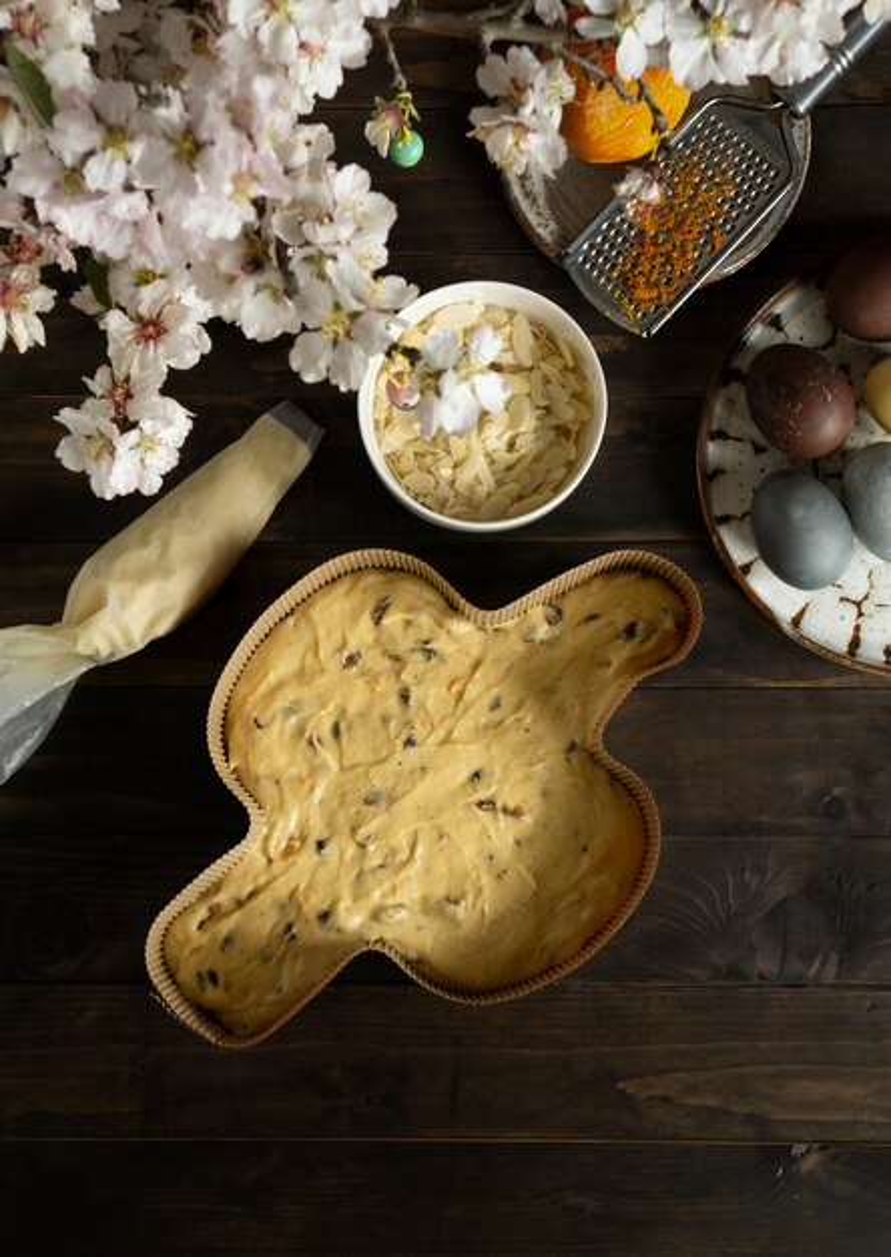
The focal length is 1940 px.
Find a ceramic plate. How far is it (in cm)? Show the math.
Pixel: (595, 191)
Edges: (510, 203), (795, 199)
Span in pixels = sqrt((795 - 510)**2 + (203 - 199)**2) = 285 px
Real span ~ 14.4 cm
Depth = focal length * real span / span in pixels = 1940 * 14.4 / 285 = 98.0 cm
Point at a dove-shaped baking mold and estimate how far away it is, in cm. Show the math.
Pixel: (424, 788)
Edges: (167, 1000), (681, 575)
Span in pixels = sqrt((681 - 167)**2 + (1000 - 575)**2) = 667 px
Real span ~ 33.2 cm
Depth = focal length * real span / span in pixels = 1940 * 33.2 / 667 = 96.6 cm
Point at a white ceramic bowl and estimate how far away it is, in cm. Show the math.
Pixel: (544, 320)
Edges: (424, 519), (546, 298)
Span in pixels = sqrt((546 - 424)**2 + (519 - 298)**2) = 252 px
Real span ~ 12.5 cm
Depth = focal length * real span / span in pixels = 1940 * 12.5 / 252 = 96.2 cm
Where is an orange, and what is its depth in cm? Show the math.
Pixel: (617, 117)
Edges: (560, 129), (689, 93)
Span in pixels = sqrt((689 - 560)**2 + (129 - 93)**2) = 134 px
Real span ~ 6.3 cm
Depth = focal length * real span / span in pixels = 1940 * 6.3 / 134 = 91.2 cm
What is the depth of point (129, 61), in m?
0.673
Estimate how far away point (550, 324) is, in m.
0.965
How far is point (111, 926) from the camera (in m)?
1.015
